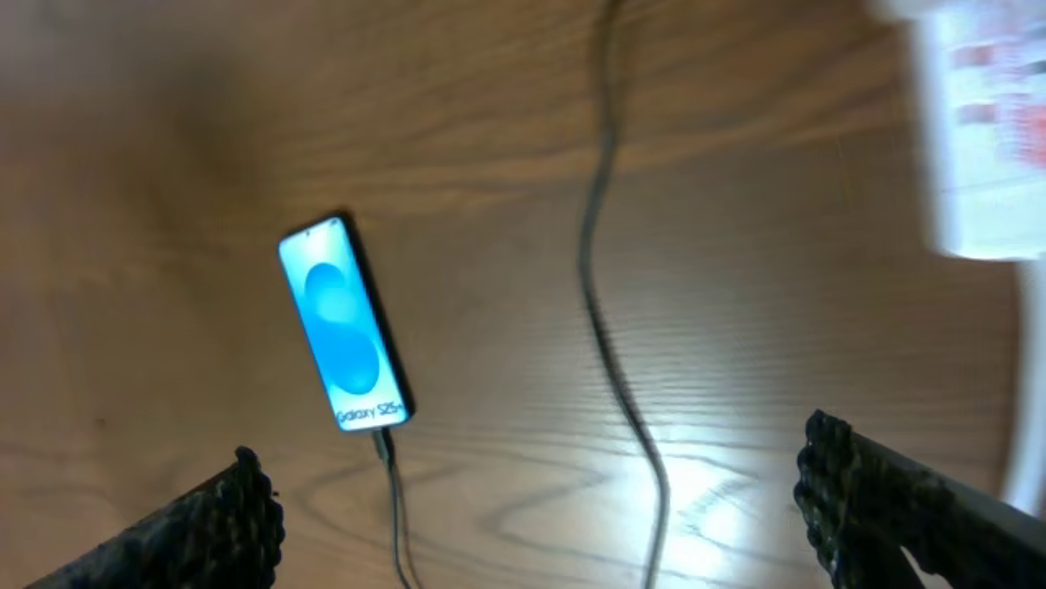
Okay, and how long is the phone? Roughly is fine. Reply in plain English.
around 16 centimeters

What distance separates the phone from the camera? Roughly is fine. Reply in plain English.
Close to 38 centimeters.

